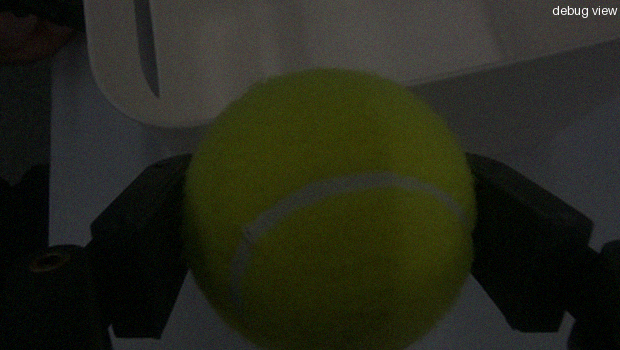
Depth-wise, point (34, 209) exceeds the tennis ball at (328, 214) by 325 mm.
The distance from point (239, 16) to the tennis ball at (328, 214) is 273 mm.
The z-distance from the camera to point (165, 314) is 78 mm.
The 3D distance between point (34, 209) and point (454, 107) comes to 433 mm.
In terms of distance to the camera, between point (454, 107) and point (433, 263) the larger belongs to point (454, 107).
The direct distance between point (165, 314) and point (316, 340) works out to 32 mm.
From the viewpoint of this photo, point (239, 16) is 301 mm away.
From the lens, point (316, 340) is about 73 mm away.
